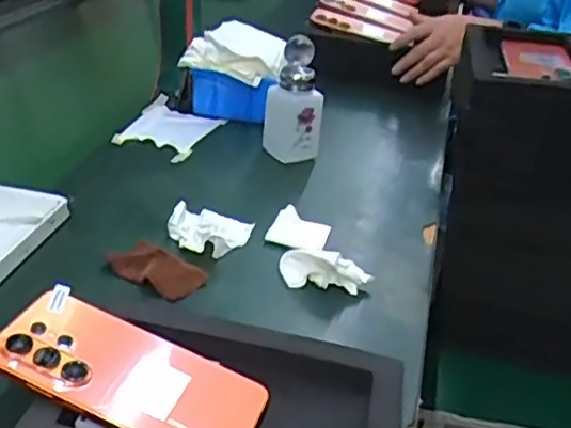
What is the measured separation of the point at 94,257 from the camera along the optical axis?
59.0 centimetres

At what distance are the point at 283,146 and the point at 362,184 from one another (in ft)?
0.33

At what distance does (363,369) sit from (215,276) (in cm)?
18.6

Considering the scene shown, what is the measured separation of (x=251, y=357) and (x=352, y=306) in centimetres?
13.2

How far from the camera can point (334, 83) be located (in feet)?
3.40

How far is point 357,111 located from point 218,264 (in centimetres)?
39.4

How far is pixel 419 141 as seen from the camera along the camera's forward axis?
973mm

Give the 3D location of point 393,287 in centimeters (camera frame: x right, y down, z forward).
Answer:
(9.4, 6.4, 59.1)

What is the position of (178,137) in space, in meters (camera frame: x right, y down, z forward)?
(-0.123, -0.089, 0.777)

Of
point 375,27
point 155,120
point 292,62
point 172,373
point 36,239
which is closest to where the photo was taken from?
point 172,373

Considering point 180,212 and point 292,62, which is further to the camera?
point 292,62

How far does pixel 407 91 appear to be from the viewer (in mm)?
979

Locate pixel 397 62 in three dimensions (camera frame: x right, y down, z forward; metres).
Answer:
(0.168, -0.227, 1.011)

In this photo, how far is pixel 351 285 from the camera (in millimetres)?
579

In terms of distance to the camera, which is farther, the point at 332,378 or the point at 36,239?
the point at 36,239

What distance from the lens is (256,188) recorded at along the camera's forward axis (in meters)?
0.74

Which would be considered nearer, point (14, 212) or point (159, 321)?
point (159, 321)

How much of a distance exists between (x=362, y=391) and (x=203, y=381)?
0.11m

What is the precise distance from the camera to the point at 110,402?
0.41 metres

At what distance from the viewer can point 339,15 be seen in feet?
3.37

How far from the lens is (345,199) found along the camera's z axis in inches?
27.89

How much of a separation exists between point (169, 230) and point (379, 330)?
0.699 feet

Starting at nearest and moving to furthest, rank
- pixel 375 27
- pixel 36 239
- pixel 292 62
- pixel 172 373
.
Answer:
pixel 172 373
pixel 36 239
pixel 292 62
pixel 375 27
